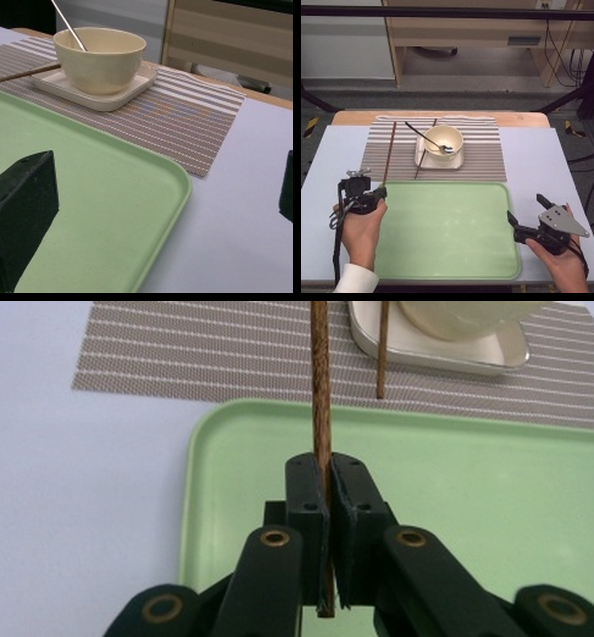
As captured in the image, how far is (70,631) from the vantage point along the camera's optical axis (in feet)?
0.478

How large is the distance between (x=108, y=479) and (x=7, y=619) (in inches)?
2.77

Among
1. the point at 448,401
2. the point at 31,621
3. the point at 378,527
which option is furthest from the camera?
the point at 448,401

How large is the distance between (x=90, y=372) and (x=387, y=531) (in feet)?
0.642

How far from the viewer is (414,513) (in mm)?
210

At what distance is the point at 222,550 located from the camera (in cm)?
17.3

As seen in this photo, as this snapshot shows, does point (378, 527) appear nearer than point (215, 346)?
Yes

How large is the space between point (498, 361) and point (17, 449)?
1.102 feet

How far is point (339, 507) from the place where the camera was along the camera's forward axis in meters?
0.084

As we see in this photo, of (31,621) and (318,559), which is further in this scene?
(31,621)

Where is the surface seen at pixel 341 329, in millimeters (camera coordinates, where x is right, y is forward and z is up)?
(33, 259, 105)

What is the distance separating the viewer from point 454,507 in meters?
0.219

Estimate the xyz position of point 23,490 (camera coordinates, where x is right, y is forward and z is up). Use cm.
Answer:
(-13.1, 16.3, -1.0)

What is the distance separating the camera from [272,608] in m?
0.054

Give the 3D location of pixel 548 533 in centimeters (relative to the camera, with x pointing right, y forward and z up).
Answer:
(16.3, 23.0, -4.2)

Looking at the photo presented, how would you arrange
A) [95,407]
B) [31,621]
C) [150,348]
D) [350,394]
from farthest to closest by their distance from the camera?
[350,394] → [150,348] → [95,407] → [31,621]

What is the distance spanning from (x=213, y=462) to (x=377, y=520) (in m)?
0.131

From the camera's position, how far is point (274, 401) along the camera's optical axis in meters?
0.205

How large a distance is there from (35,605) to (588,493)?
1.119 feet

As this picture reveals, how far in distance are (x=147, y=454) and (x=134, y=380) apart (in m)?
0.048

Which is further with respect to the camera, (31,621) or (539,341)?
(539,341)

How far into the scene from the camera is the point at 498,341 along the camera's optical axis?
0.978 feet

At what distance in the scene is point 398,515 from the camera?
207mm
